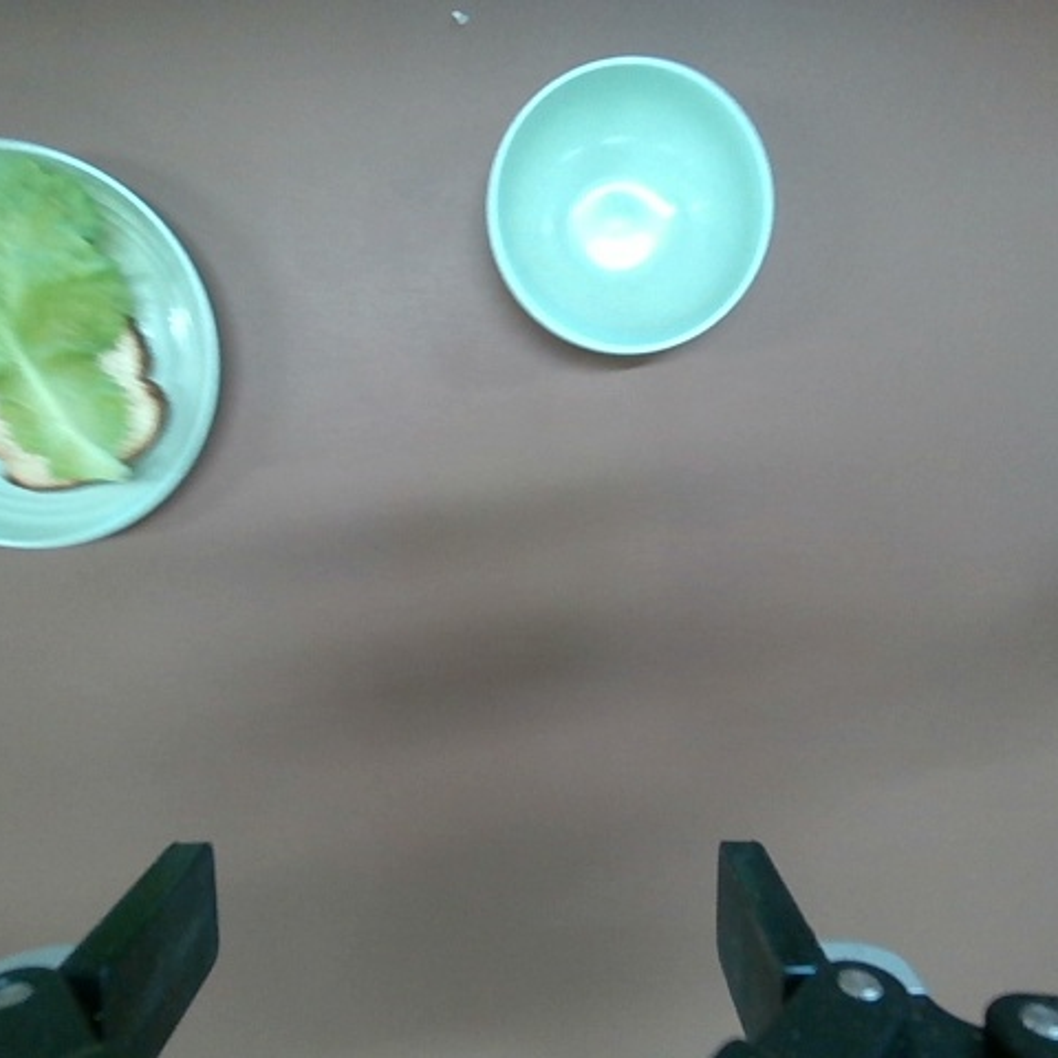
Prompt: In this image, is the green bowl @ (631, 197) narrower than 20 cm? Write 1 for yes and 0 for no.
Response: 1

